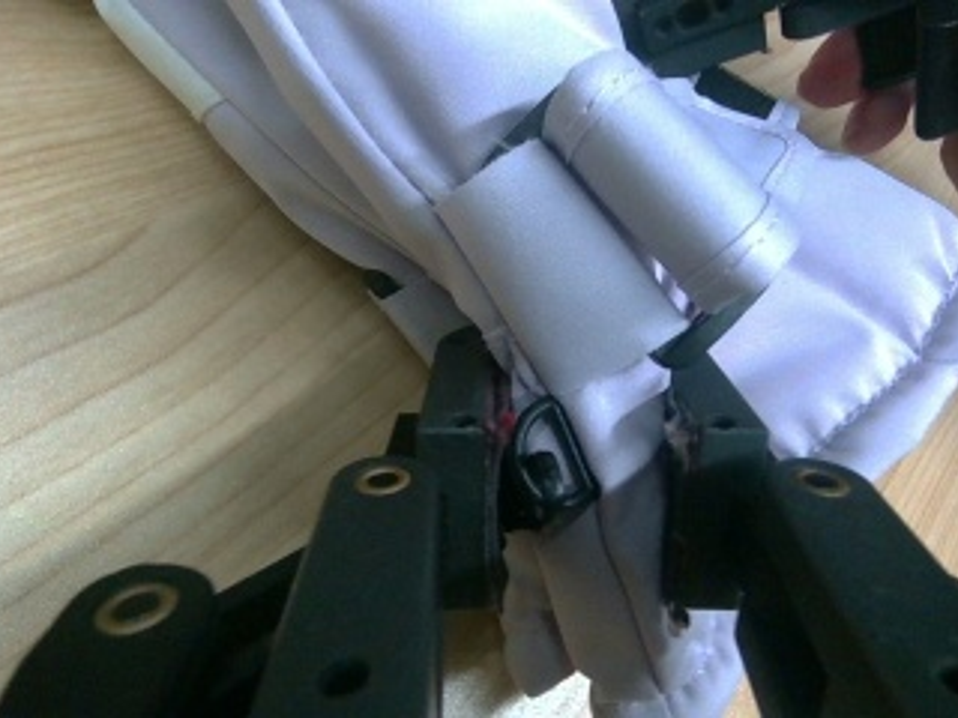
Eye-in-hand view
(1) Along whichever side is longest, how long is the small black clip at (549, 486)?
[a] 1.7 cm
[b] 3.6 cm
Solution: [a]
(2) From this photo, how wide is the small black clip at (549, 486)?
Solution: 1.0 cm
(3) Estimate the camera's range to the small black clip at (549, 486).
[a] 12.4 cm
[b] 8.2 cm
Solution: [b]
